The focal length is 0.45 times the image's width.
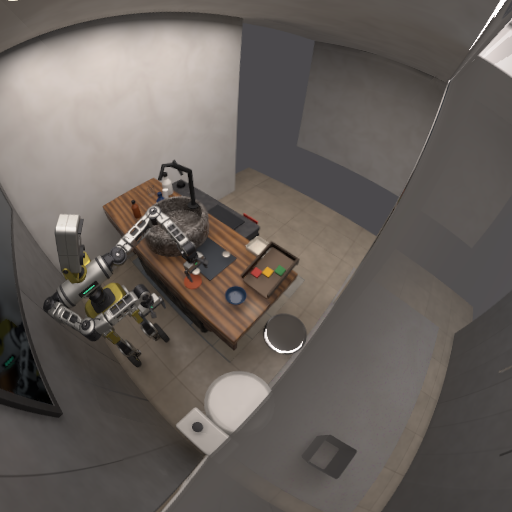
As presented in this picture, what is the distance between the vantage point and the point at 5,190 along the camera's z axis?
94.3 cm

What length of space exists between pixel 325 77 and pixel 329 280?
12.981ft

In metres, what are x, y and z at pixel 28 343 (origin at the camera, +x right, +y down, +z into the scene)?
(-0.831, 0.320, 0.495)

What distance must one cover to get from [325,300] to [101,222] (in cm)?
249.5

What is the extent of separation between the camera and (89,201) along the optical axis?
1.711 m

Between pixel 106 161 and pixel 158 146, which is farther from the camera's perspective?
pixel 158 146

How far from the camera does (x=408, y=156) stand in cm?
337.2

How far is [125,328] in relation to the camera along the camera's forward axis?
1.965 meters

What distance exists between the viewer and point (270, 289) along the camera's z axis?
127.4 centimetres

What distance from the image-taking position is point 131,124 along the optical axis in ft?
5.330

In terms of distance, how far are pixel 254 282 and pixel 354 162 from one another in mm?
4185

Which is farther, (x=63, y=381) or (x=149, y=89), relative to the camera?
(x=149, y=89)

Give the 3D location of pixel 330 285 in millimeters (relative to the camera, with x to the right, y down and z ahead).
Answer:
(847, 335, 2499)

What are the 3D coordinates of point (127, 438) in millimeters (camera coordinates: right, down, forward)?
(-585, 830, 691)

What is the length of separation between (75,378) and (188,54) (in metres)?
2.643

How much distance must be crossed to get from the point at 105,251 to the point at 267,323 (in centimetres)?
190.7

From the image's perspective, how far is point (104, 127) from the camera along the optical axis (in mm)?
1434

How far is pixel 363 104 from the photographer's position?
10.969 ft

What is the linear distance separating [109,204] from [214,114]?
5.093 feet

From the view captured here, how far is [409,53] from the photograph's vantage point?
141.6 cm

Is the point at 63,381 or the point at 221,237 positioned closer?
the point at 63,381

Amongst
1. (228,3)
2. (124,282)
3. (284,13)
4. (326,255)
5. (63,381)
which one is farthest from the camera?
(326,255)

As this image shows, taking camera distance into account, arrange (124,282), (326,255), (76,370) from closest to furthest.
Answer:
(76,370) < (124,282) < (326,255)
